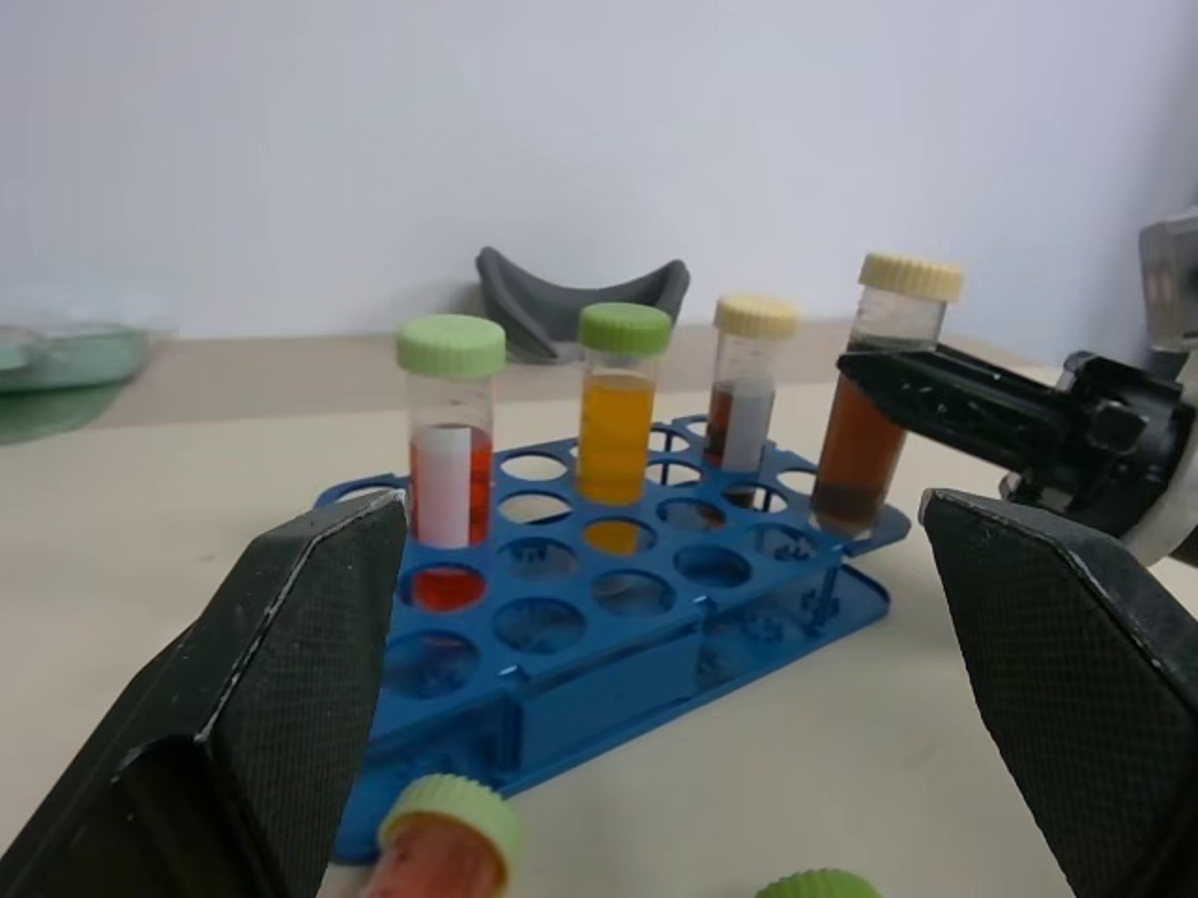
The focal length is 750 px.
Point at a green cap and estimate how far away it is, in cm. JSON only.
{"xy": [455, 347], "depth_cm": 22.2}
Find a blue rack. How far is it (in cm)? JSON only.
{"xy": [584, 646], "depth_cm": 20.9}
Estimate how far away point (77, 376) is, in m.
0.463
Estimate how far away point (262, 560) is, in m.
0.071
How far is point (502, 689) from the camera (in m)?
0.193
